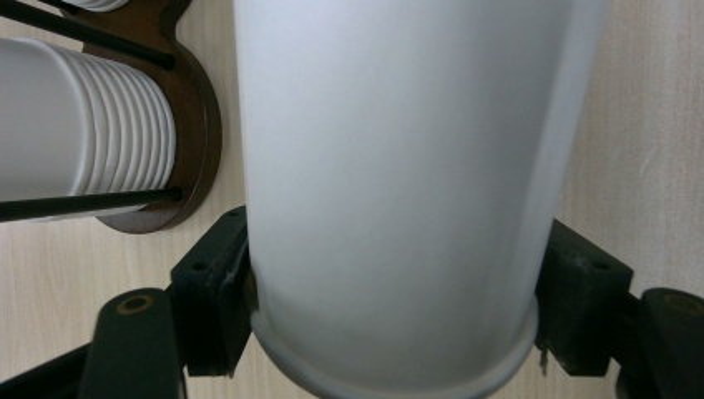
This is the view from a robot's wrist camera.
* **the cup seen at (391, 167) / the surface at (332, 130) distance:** 0.9 cm
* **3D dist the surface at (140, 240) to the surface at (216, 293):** 18.2 cm
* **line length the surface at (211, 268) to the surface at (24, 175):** 11.5 cm
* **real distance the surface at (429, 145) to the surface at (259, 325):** 4.3 cm
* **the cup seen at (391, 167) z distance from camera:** 4.6 cm
